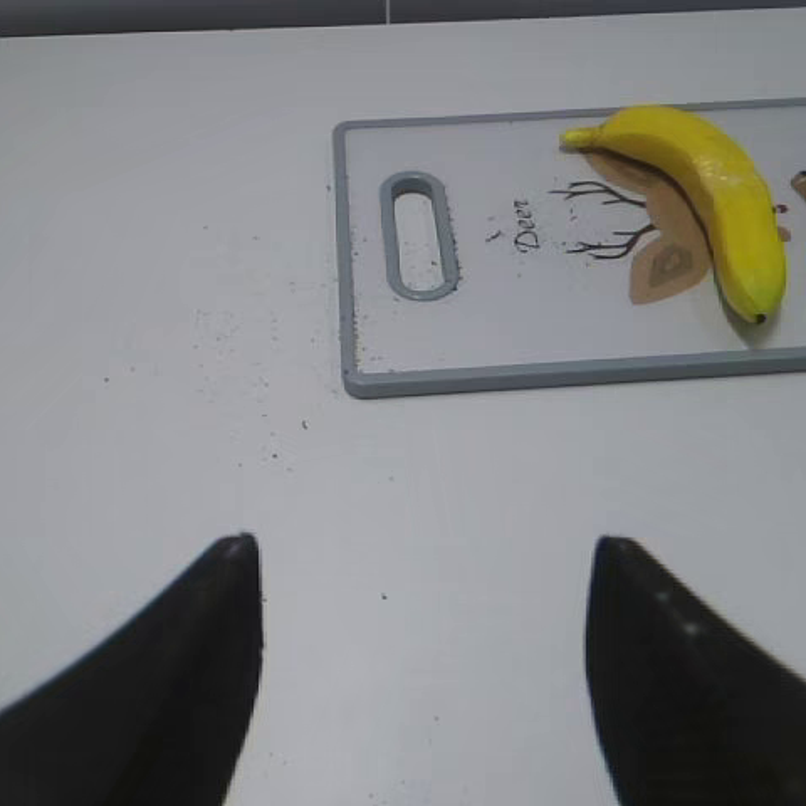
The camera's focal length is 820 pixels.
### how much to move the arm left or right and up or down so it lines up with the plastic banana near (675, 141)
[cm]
right: 15.0 / up: 3.3

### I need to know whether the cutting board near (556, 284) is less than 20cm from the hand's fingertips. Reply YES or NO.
NO.

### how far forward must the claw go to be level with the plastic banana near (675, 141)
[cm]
40.0

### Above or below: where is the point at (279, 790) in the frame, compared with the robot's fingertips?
Below.

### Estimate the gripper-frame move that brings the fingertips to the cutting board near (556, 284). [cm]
right: 7.6 / down: 3.7 / forward: 34.2

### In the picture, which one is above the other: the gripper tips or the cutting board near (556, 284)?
The cutting board near (556, 284).

